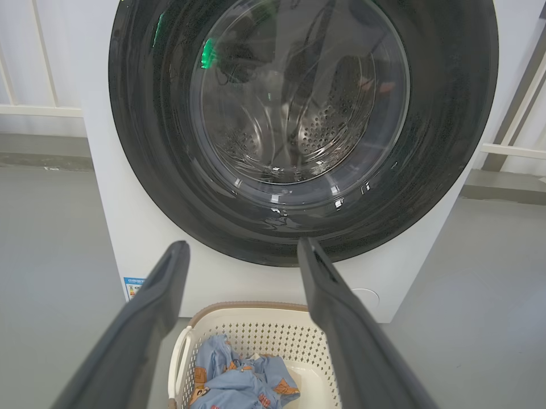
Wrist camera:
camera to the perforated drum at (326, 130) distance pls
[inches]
roughly 17.0 in
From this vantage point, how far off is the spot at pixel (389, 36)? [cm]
roughly 32.4 cm
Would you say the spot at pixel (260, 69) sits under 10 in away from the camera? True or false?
false
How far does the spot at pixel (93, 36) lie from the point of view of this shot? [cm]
roughly 30.7 cm
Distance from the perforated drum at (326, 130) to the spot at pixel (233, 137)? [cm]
roughly 14.0 cm
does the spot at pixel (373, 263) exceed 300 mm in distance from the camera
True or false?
true
